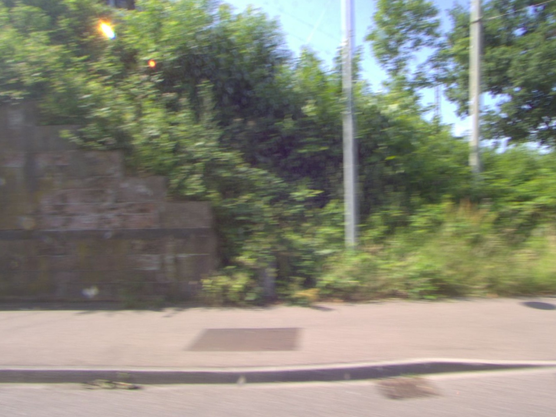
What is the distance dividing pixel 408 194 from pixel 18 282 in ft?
26.0

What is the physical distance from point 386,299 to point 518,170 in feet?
25.4

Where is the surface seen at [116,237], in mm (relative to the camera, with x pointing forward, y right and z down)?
(7419, -2723, 482)

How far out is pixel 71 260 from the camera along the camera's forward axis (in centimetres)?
752

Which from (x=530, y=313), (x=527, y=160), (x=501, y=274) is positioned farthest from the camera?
(x=527, y=160)

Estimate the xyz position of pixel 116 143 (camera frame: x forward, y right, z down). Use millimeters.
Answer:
(7676, -2794, -1069)

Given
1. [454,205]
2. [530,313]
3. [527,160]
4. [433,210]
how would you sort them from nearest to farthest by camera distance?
1. [530,313]
2. [433,210]
3. [454,205]
4. [527,160]

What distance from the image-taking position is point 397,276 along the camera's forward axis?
7.06m

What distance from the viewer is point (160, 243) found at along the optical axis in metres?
7.35

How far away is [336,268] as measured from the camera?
734 centimetres

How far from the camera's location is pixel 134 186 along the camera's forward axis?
749 cm

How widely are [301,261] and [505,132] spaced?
31638 millimetres

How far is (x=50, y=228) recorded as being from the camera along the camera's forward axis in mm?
7671

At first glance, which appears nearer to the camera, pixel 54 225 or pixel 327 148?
pixel 54 225

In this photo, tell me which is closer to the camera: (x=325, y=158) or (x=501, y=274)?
(x=501, y=274)

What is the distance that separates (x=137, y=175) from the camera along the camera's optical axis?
24.6 ft

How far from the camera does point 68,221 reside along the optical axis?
301 inches

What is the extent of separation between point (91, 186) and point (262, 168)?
3634 millimetres

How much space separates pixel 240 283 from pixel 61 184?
3.62 metres

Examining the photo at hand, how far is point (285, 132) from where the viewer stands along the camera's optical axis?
9414 millimetres

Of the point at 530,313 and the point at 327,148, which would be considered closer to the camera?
the point at 530,313

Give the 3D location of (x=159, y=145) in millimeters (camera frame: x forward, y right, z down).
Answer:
(7965, -2140, -1091)

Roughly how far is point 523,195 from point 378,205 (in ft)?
14.0
